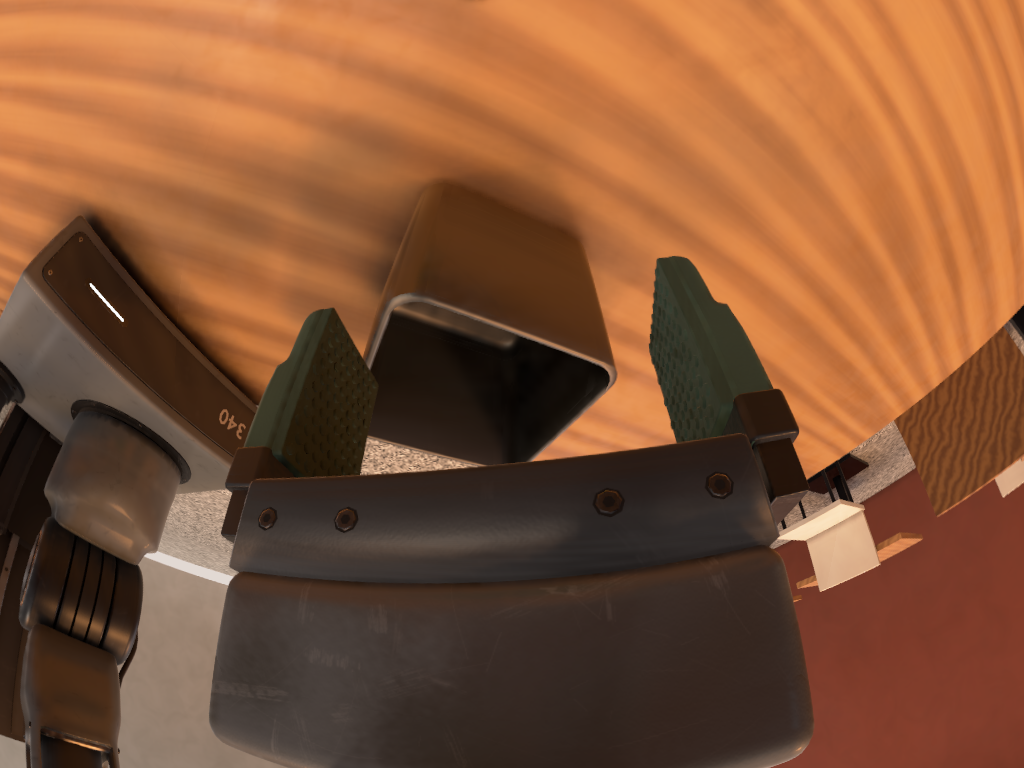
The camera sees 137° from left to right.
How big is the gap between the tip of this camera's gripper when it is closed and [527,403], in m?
0.17

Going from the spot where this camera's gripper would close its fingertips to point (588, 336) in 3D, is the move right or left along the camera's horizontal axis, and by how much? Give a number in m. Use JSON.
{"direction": "right", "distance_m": 0.042}

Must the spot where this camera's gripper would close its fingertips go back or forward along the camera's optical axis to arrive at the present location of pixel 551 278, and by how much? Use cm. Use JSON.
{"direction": "forward", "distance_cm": 9.7}

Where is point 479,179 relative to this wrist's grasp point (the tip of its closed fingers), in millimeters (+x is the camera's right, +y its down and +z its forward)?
(-16, -111, 117)

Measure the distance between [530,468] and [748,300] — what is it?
334 mm

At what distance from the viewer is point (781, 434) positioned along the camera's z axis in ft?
0.23

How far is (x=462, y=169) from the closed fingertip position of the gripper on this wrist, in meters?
0.16

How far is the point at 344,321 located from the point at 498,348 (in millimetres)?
131

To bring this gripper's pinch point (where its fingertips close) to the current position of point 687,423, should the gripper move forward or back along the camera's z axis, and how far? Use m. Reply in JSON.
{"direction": "back", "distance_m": 0.030}

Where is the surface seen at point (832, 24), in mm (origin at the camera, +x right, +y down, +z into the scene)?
(197, -221, 143)

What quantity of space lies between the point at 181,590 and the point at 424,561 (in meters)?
7.63

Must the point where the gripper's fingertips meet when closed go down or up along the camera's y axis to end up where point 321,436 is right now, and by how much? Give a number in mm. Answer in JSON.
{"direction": "down", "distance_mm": 32}

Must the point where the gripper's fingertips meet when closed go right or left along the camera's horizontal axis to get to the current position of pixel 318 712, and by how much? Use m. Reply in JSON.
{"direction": "left", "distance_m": 0.024}

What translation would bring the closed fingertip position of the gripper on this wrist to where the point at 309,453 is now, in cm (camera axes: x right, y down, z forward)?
(-4.7, 3.5, -3.1)

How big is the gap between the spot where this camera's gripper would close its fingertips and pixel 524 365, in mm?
194

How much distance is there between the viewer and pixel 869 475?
2.52m

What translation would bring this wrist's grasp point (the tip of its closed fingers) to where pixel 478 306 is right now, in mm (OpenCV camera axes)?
(-10, -16, 52)

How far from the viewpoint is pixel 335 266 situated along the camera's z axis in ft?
0.96

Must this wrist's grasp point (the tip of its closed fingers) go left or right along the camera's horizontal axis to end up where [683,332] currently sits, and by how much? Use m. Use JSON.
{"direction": "right", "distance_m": 0.044}

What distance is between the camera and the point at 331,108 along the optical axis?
0.20 meters
